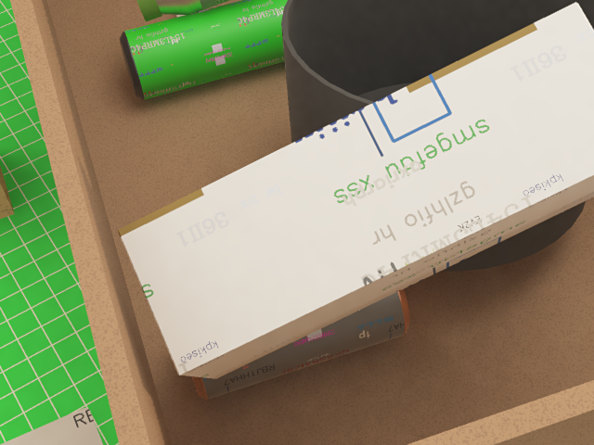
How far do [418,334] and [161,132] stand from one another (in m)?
0.253

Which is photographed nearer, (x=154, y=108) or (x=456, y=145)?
(x=456, y=145)

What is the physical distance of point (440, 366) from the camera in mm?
599

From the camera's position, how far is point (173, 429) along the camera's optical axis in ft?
1.910

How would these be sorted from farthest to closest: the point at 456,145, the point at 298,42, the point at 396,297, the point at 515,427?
the point at 298,42, the point at 396,297, the point at 456,145, the point at 515,427

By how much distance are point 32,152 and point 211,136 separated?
13.5 cm

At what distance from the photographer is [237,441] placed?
22.66 inches

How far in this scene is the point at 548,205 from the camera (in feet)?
1.439

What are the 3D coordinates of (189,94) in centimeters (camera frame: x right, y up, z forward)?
(-8.3, 9.9, 75.1)

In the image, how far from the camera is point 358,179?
1.412ft

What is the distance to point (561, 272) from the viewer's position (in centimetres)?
63.6

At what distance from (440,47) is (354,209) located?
0.994ft

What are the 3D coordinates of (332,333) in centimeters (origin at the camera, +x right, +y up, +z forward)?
(2.1, -6.5, 56.9)

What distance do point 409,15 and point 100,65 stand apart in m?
0.255

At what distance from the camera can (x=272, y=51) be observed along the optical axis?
2.406 feet

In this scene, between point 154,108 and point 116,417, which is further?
point 154,108

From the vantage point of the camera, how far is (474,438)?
1.112ft

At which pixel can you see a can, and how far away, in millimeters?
[203,46], 717 millimeters
